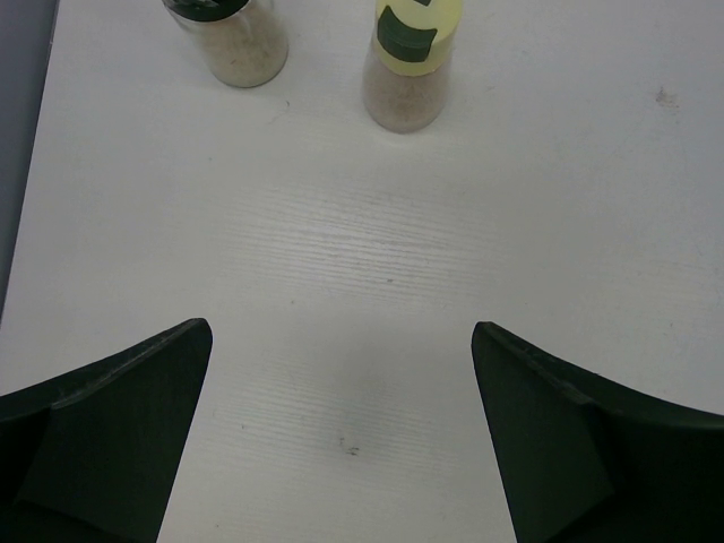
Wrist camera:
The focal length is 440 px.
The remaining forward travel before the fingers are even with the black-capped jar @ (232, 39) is 21.0 centimeters.
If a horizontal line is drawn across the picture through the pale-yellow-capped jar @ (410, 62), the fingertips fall below it.
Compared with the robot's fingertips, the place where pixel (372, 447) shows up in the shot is lower.
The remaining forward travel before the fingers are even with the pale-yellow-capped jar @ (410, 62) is 16.8 centimeters.
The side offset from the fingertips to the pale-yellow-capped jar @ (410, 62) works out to 3.4 centimeters right.
